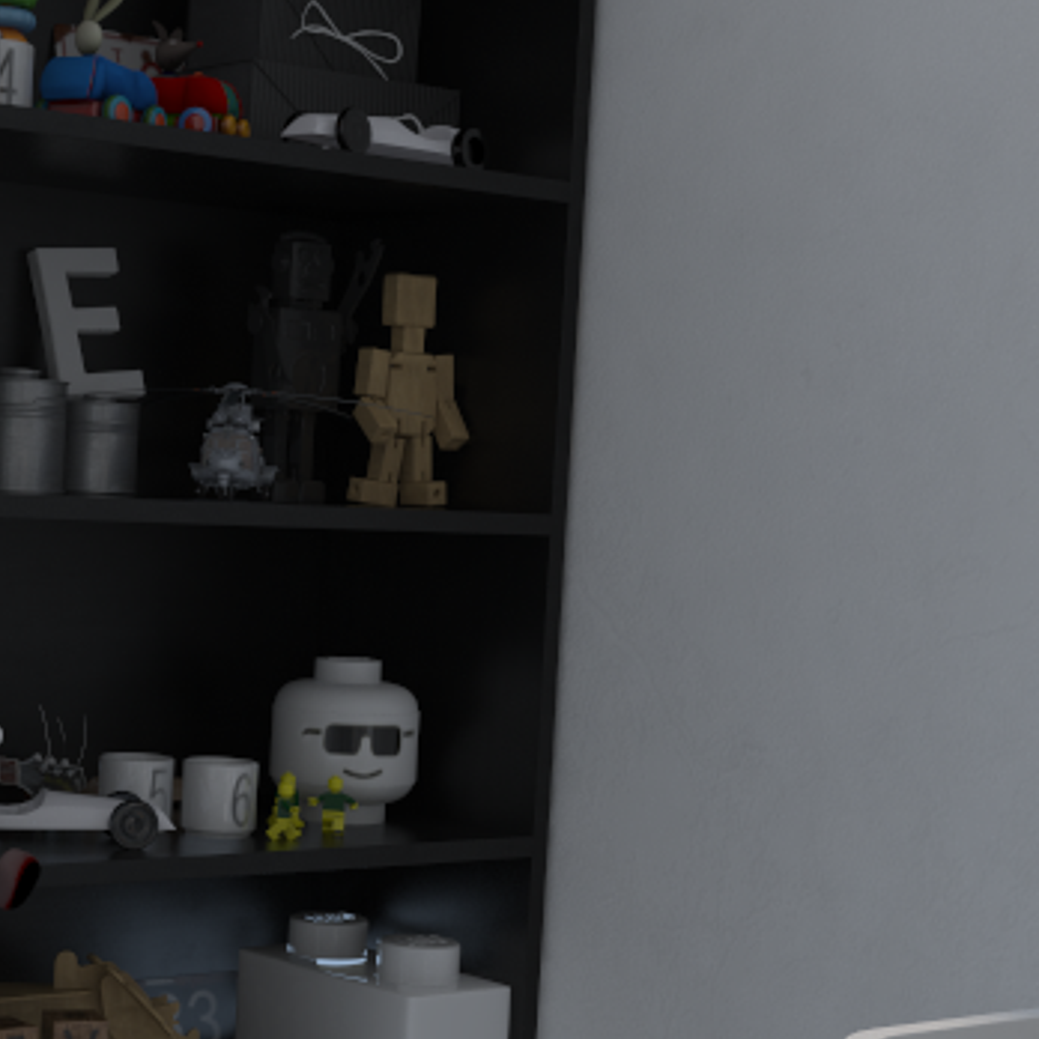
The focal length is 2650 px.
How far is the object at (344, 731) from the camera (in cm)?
253.9
